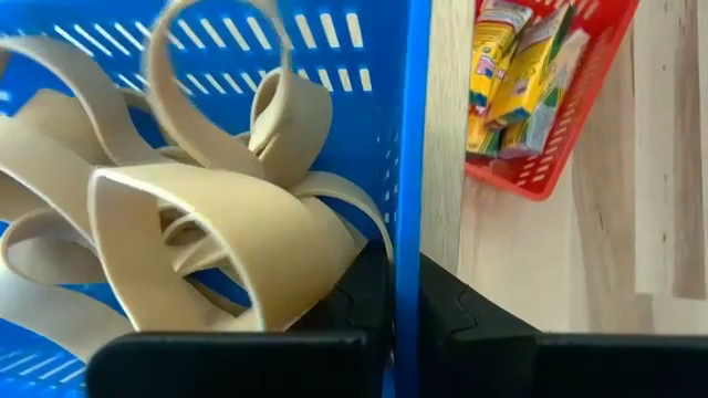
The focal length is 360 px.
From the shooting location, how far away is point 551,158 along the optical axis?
0.224 m

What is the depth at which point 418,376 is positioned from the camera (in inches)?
2.95

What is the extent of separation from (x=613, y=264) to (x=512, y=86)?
14.8 centimetres

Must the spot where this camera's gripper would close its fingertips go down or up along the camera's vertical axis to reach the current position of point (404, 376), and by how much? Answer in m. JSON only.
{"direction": "down", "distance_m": 0.018}

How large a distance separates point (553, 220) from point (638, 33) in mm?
164

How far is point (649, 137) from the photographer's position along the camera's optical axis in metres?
0.265

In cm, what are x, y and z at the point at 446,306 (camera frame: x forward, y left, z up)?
(6.7, -1.7, -2.0)

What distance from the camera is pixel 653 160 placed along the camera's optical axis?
263 mm

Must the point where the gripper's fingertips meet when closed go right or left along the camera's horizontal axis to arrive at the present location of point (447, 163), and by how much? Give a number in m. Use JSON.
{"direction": "right", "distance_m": 0.024}

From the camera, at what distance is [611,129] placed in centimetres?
27.0

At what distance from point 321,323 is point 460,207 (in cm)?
8.8

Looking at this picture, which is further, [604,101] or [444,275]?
[604,101]

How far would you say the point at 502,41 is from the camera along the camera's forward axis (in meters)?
0.242

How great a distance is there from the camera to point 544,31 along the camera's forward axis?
0.808ft

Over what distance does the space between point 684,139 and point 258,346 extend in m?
0.344

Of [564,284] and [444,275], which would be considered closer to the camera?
[444,275]

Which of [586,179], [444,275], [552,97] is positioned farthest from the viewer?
[586,179]

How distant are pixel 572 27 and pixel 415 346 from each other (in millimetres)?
271

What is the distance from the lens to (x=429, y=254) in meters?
0.132

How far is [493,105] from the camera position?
24.3 cm

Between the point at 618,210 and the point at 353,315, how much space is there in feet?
0.906

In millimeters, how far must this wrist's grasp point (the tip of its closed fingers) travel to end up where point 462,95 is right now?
75

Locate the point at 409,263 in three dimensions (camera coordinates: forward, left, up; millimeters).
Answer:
(76, -11, -13)

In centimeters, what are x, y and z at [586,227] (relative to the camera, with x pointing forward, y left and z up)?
(26.2, -17.0, -1.9)

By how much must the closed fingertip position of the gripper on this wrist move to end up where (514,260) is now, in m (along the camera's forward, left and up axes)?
(0.155, -0.107, -0.024)

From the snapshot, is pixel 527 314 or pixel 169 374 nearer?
pixel 169 374

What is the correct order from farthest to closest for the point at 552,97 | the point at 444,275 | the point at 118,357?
the point at 552,97
the point at 444,275
the point at 118,357
